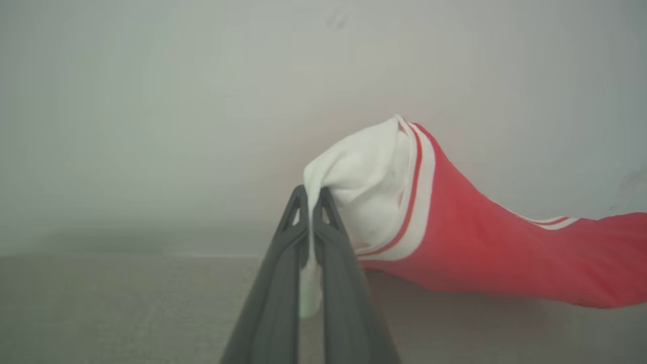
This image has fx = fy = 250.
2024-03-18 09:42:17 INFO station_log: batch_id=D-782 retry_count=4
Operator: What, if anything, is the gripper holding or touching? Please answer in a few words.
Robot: A piece of fabric
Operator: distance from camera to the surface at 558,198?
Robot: ~44.9 centimetres
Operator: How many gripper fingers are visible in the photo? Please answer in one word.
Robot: Two
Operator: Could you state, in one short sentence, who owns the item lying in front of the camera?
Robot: The photo does not show who owns it, so I cannot tell.
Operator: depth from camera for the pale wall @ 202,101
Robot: ~31.8 centimetres
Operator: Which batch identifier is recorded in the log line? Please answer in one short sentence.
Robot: The recorded batch identifier is D-782.
